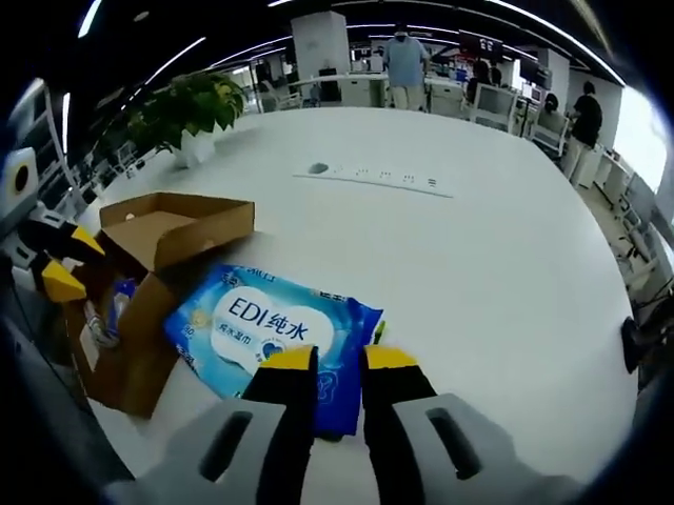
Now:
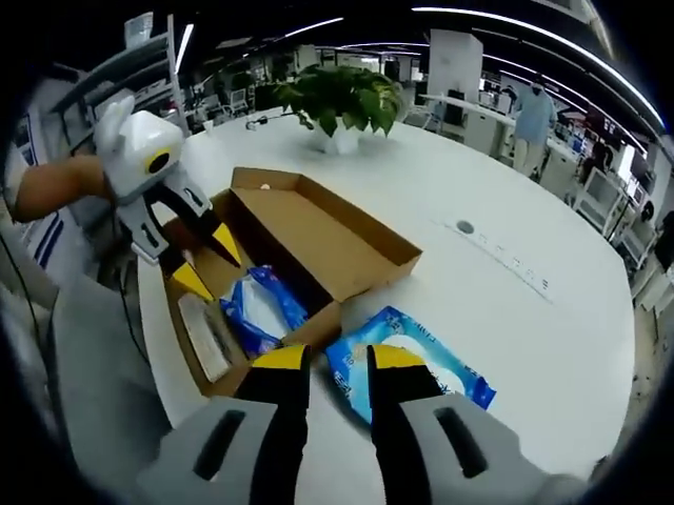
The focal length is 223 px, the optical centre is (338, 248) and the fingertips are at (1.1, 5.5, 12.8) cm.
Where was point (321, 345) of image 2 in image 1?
[159, 324]
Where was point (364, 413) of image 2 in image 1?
[212, 382]
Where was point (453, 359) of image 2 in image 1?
[302, 290]
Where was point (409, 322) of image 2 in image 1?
[242, 271]
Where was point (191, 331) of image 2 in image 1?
[85, 351]
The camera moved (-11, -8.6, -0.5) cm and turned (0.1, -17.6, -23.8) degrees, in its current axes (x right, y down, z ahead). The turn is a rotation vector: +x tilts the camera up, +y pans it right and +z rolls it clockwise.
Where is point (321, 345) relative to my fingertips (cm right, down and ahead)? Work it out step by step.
Match in image 1: (159, 324)
Lens distortion: too large to triangulate
Estimated depth: about 22.4 cm
Right of the camera: about -1.8 cm
Down from the camera: about 10.5 cm
Offset = (right, down, depth) - fingertips = (-1.8, 10.5, 22.4) - (1.1, 5.5, 12.8) = (-2.9, 5.0, 9.6) cm
Between the fingers? no
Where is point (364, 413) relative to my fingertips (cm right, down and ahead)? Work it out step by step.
Match in image 1: (212, 382)
Lens distortion: too large to triangulate
Estimated depth: about 15.8 cm
Right of the camera: about 2.4 cm
Down from the camera: about 14.9 cm
Offset = (right, down, depth) - fingertips = (2.4, 14.9, 15.8) - (1.1, 5.5, 12.8) = (1.3, 9.4, 3.0) cm
Between the fingers? no
